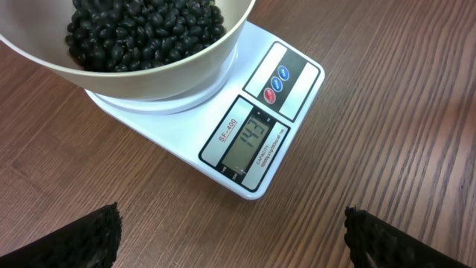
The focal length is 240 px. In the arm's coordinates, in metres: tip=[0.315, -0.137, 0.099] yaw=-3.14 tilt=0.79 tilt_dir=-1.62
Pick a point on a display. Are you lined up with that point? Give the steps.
Display: at (239, 156)
Going straight down, the gripper lands at: (230, 219)
Offset right in the image ≈ 0.006 m
Offset up in the image ≈ 0.051 m
Image right, in the arm's axes = (cos(yaw), sin(yaw)) = (cos(-3.14), sin(-3.14)) = (-1.000, -0.002)
Image up, in the arm's axes = (-sin(yaw), cos(yaw)) = (0.002, -1.000)
Move = offset right × image right + offset up × image up = 0.006 × (-1.000, -0.002) + 0.051 × (0.002, -1.000) = (-0.006, -0.051) m
Goal = tip + move = (0.315, -0.137) + (-0.006, -0.051) = (0.309, -0.188) m
Distance to move = √((-0.006)² + (-0.051)²) = 0.051 m
Lined up (within 0.02 m)? 0.051 ≥ 0.02, so no
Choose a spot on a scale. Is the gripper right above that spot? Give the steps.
Scale: at (227, 125)
Going straight down, the gripper lands at: (230, 219)
Offset right in the image ≈ -0.005 m
Offset up in the image ≈ 0.077 m
Image right, in the arm's axes = (cos(yaw), sin(yaw)) = (cos(-3.14), sin(-3.14)) = (-1.000, -0.002)
Image up, in the arm's axes = (-sin(yaw), cos(yaw)) = (0.002, -1.000)
Move = offset right × image right + offset up × image up = -0.005 × (-1.000, -0.002) + 0.077 × (0.002, -1.000) = (0.005, -0.077) m
Goal = tip + move = (0.315, -0.137) + (0.005, -0.077) = (0.320, -0.214) m
Distance to move = √(0.005² + (-0.077)²) = 0.077 m
Lined up (within 0.02 m)? 0.077 ≥ 0.02, so no
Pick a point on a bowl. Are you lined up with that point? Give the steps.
Bowl: at (35, 19)
Going straight down, the gripper lands at: (230, 219)
Offset right in the image ≈ -0.142 m
Offset up in the image ≈ 0.132 m
Image right, in the arm's axes = (cos(yaw), sin(yaw)) = (cos(-3.14), sin(-3.14)) = (-1.000, -0.002)
Image up, in the arm's axes = (-sin(yaw), cos(yaw)) = (0.002, -1.000)
Move = offset right × image right + offset up × image up = -0.142 × (-1.000, -0.002) + 0.132 × (0.002, -1.000) = (0.142, -0.132) m
Goal = tip + move = (0.315, -0.137) + (0.142, -0.132) = (0.457, -0.269) m
Distance to move = √(0.142² + (-0.132)²) = 0.194 m
Lined up (within 0.02 m)? 0.194 ≥ 0.02, so no
